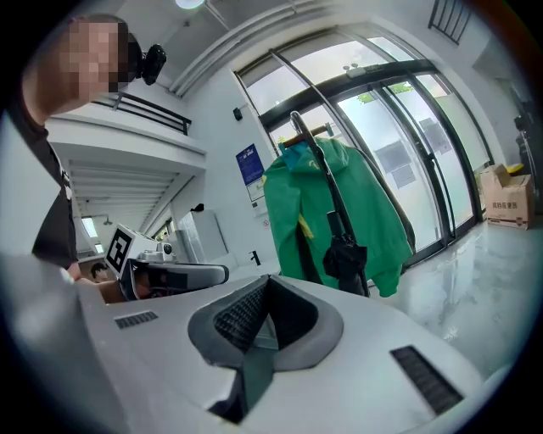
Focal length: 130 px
Input: At what distance from the camera does the surface at (x=173, y=209) appear?
Output: ~226 cm
Input: Give me the depth of the surface at (x=193, y=105).
Output: ~196 cm
Input: distance camera the surface at (x=185, y=171)
Output: ~169 cm
